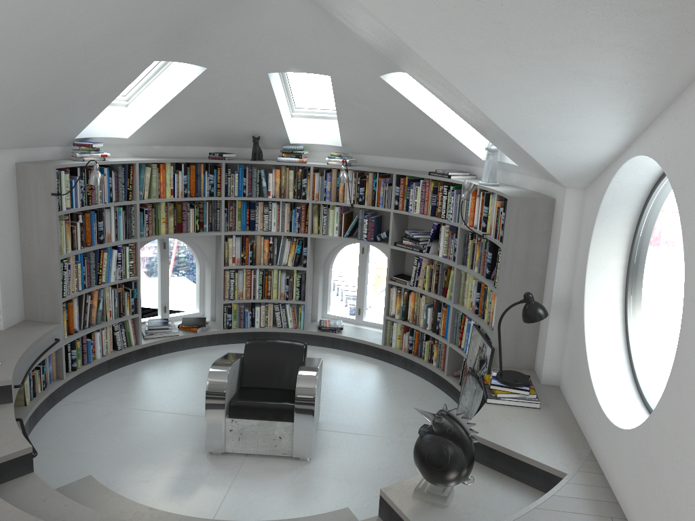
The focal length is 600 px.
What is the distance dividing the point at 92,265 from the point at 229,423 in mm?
2112

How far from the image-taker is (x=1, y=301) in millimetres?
4927

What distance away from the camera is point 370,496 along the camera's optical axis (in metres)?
4.19

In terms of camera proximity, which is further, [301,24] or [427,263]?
[427,263]

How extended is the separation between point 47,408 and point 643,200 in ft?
15.9

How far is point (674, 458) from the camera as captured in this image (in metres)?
2.54

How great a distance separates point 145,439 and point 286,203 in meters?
2.87

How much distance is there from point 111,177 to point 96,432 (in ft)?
7.53

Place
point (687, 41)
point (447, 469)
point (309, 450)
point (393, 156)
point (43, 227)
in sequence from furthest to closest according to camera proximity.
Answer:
point (393, 156)
point (43, 227)
point (309, 450)
point (447, 469)
point (687, 41)

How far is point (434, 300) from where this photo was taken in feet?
19.6

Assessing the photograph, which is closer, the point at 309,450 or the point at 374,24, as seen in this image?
the point at 374,24

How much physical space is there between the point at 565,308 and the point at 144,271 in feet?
70.1

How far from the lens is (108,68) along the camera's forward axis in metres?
4.35

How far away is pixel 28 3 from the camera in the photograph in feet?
9.63

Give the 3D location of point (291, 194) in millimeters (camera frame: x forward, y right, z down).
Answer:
(6529, -608, -522)

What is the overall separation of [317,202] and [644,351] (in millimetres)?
12471

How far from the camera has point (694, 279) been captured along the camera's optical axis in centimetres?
248

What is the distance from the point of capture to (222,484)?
4.23 metres

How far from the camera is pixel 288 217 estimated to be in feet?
21.8

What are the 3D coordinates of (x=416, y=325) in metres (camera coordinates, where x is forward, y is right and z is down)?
(6.17, 0.71, 0.86)

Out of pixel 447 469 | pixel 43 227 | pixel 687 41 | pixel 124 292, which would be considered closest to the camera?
pixel 687 41

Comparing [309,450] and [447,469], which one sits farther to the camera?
[309,450]

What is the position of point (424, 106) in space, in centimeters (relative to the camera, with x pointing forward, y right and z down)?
(523, 67, -118)
